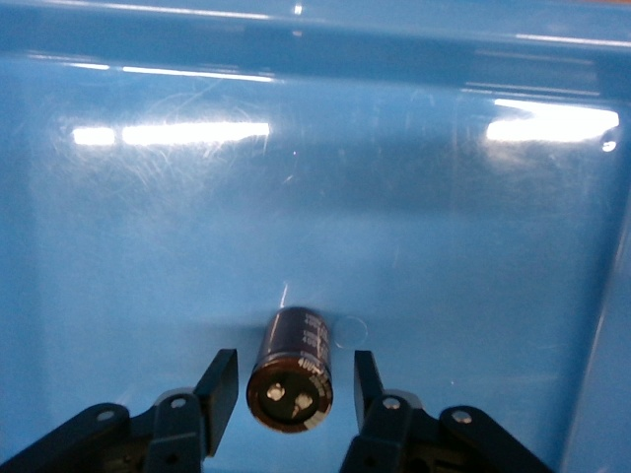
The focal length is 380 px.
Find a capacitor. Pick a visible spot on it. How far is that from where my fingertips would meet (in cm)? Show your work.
Where the fingertips would meet: at (294, 385), depth ≈ 16.4 cm
Capacitor: at (294, 367), depth ≈ 12.9 cm
Ahead = object depth - fingertip depth = 12.9 - 16.4 = -3.5 cm
Right of the fingertips ≈ 0.2 cm
Down from the fingertips ≈ -2.0 cm
Total distance = sqrt(ahead^2 + right^2 + down^2) = sqrt((-3.5)^2 + 0.2^2 + (-2.0)^2) = 4.0 cm
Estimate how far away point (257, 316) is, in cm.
17.4
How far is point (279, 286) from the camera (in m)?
0.171
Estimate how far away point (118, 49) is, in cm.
14.7
